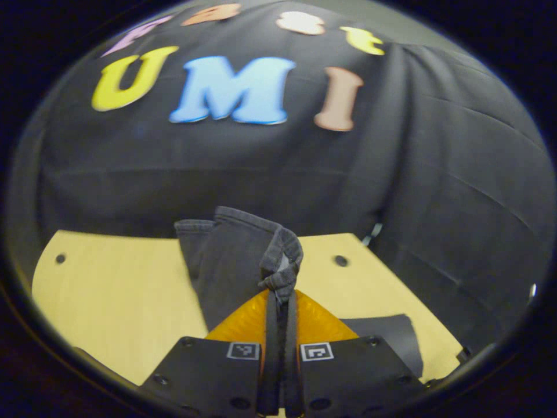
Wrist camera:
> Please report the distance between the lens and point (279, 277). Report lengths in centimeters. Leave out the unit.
12.7
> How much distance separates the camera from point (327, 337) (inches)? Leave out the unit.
2.8
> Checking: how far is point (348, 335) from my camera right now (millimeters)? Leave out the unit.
70
